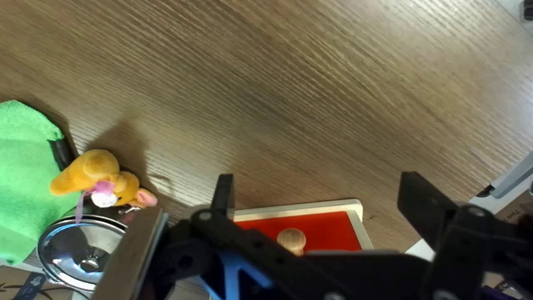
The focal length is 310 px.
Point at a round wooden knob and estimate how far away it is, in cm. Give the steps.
Location: (291, 236)
Opposite edges: (281, 231), (303, 246)
Size in the image = √((303 − 281)² + (246 − 231)²) = 27 px
Real size ≈ 2.2 cm
Distance from the camera = focal length × real size / size in the image = 310 × 2.2 / 27 = 25.3 cm
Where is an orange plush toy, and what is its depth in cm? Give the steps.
Location: (93, 175)
Opposite edges: (102, 150), (104, 207)
Size in the image = √((104 − 102)² + (207 − 150)²) = 57 px
Real size ≈ 4.7 cm
Distance from the camera = focal length × real size / size in the image = 310 × 4.7 / 57 = 25.6 cm
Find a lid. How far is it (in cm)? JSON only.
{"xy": [76, 247], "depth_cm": 28.1}
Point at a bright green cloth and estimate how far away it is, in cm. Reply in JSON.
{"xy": [32, 207], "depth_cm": 27.8}
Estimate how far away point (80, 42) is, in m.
0.23
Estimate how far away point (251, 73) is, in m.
0.24
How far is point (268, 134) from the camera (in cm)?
27.0
